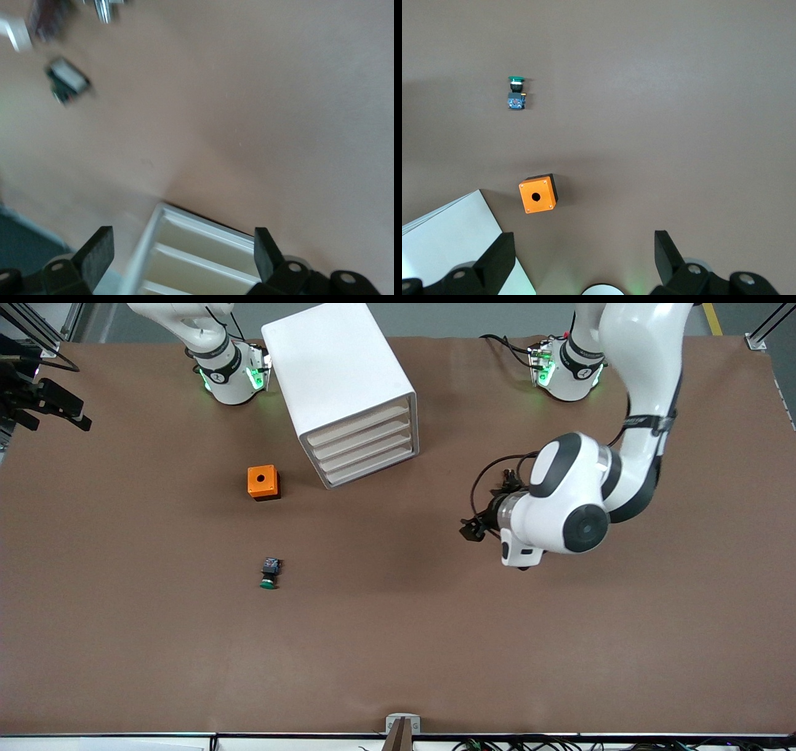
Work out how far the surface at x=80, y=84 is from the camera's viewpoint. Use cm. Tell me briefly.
34.4 centimeters or so.
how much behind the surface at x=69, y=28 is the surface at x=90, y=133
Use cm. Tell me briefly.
Something like 11.3 centimeters.
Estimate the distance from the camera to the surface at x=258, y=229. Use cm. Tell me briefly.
I'd say 14.6 centimeters.
